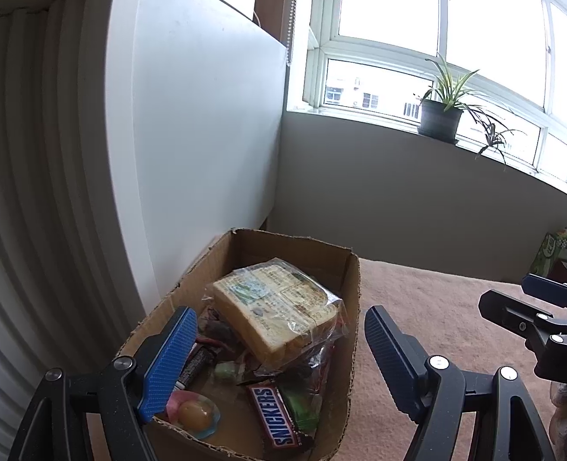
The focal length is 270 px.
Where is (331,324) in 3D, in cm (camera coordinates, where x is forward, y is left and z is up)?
(21.4, -4.1, -7.9)

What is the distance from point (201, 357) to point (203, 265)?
4.17 inches

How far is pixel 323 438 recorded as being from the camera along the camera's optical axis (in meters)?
0.15

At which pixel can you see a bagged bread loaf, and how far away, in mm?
(277, 313), 216 mm

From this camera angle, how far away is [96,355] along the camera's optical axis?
31.3 cm

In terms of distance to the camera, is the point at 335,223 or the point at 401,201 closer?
the point at 401,201

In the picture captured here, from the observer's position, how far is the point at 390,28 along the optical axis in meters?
1.09

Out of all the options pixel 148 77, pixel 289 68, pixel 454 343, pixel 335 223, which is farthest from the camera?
pixel 335 223

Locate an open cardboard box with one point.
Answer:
(343, 342)

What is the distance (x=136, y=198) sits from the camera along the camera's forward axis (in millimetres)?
227

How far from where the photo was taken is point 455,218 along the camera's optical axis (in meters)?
0.77

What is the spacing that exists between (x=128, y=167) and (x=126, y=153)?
1.3 centimetres

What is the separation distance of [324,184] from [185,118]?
1.940ft

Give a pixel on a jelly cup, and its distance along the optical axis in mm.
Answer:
(195, 415), 161 mm

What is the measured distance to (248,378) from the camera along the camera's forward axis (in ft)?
0.65

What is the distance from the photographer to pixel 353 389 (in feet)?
0.70

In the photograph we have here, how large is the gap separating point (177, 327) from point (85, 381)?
4.3 cm

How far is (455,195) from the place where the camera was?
736 millimetres

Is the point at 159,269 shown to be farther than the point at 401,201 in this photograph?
No

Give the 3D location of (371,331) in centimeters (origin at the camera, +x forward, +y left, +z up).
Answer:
(10.1, -3.7, -4.2)
